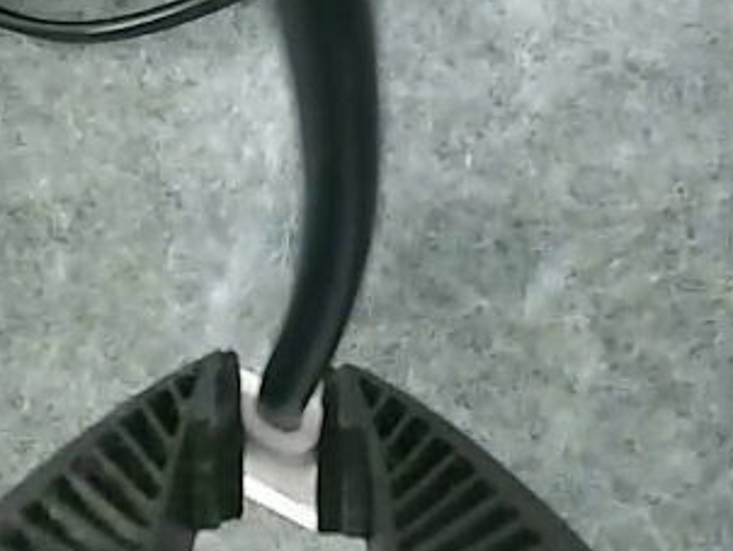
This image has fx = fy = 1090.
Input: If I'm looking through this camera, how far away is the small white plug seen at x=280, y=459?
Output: Approximately 13.4 centimeters
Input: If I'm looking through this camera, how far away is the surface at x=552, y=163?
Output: Approximately 18.1 centimeters
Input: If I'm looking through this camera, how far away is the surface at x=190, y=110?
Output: Approximately 18.5 centimeters
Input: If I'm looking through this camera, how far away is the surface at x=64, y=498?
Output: Approximately 10.3 centimeters
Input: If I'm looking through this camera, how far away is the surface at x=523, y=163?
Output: Approximately 18.1 centimeters
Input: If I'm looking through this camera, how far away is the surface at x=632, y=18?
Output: Approximately 18.2 centimeters
